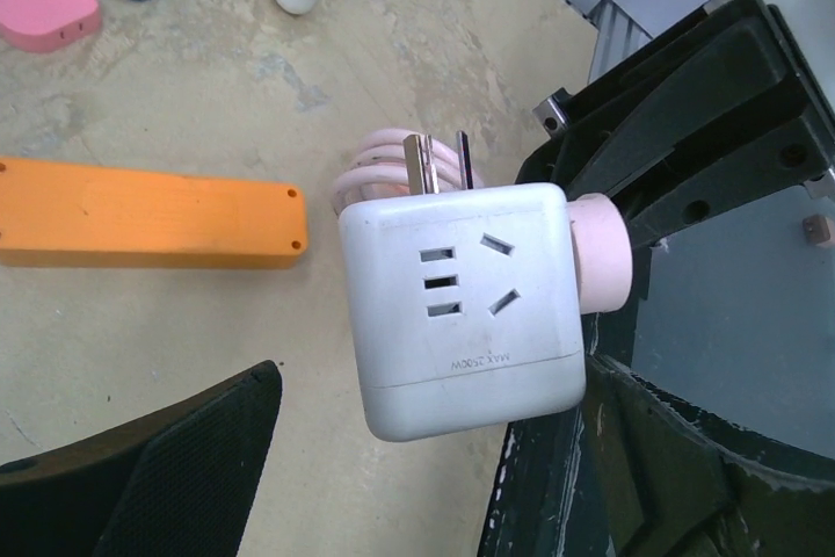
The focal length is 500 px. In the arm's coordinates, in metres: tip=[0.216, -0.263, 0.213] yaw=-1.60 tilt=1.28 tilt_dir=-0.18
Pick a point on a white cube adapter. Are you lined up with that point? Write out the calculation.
White cube adapter: at (460, 255)
Going straight down, the gripper lands at: (436, 364)
Offset right in the picture ≈ -0.014 m, ignoring height (the point only appears right of the landing spot because of the viewpoint)
Offset up in the picture ≈ 0.015 m
Picture right, in the arm's axes = (cos(yaw), sin(yaw)) = (cos(-1.60), sin(-1.60)) = (-0.029, -1.000)
Picture up, in the arm's axes = (-sin(yaw), cos(yaw)) = (1.000, -0.029)
Move = offset right * picture right + offset up * picture up = -0.014 * (-0.029, -1.000) + 0.015 * (1.000, -0.029) = (0.015, 0.014) m
Goal = tip + move = (0.216, -0.263) + (0.015, 0.014) = (0.231, -0.249) m
Distance to move = sqrt(0.015^2 + 0.014^2) = 0.021 m
Lined up (within 0.02 m)? 0.021 >= 0.02, so no
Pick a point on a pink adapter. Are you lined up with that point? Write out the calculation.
Pink adapter: at (30, 35)
Going straight down, the gripper lands at: (436, 364)
Offset right in the picture ≈ -0.187 m
Offset up in the picture ≈ 0.208 m
Picture right, in the arm's axes = (cos(yaw), sin(yaw)) = (cos(-1.60), sin(-1.60)) = (-0.029, -1.000)
Picture up, in the arm's axes = (-sin(yaw), cos(yaw)) = (1.000, -0.029)
Move = offset right * picture right + offset up * picture up = -0.187 * (-0.029, -1.000) + 0.208 * (1.000, -0.029) = (0.213, 0.181) m
Goal = tip + move = (0.216, -0.263) + (0.213, 0.181) = (0.429, -0.082) m
Distance to move = sqrt(0.213^2 + 0.181^2) = 0.280 m
Lined up (within 0.02 m)? 0.280 >= 0.02, so no
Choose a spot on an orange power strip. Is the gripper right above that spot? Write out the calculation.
Orange power strip: at (64, 215)
Going straight down, the gripper lands at: (436, 364)
Offset right in the picture ≈ -0.141 m
Offset up in the picture ≈ 0.095 m
Picture right, in the arm's axes = (cos(yaw), sin(yaw)) = (cos(-1.60), sin(-1.60)) = (-0.029, -1.000)
Picture up, in the arm's axes = (-sin(yaw), cos(yaw)) = (1.000, -0.029)
Move = offset right * picture right + offset up * picture up = -0.141 * (-0.029, -1.000) + 0.095 * (1.000, -0.029) = (0.099, 0.138) m
Goal = tip + move = (0.216, -0.263) + (0.099, 0.138) = (0.315, -0.125) m
Distance to move = sqrt(0.099^2 + 0.138^2) = 0.170 m
Lined up (within 0.02 m)? 0.170 >= 0.02, so no
